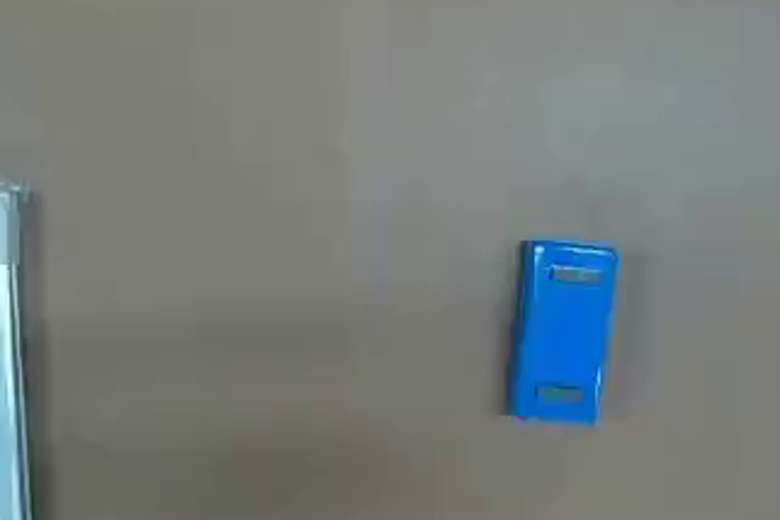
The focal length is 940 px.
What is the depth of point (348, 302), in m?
0.597
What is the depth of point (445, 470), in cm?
61.0
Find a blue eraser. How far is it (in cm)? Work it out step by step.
Pixel: (564, 275)
Endpoints: (551, 419), (571, 241)
Span in pixels = √((571 - 551)² + (419 - 241)²) = 179 px
Physical span ≈ 10.9 cm
Distance from the camera = focal length × physical span / span in pixels = 940 × 10.9 / 179 = 57.2 cm
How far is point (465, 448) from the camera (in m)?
0.608
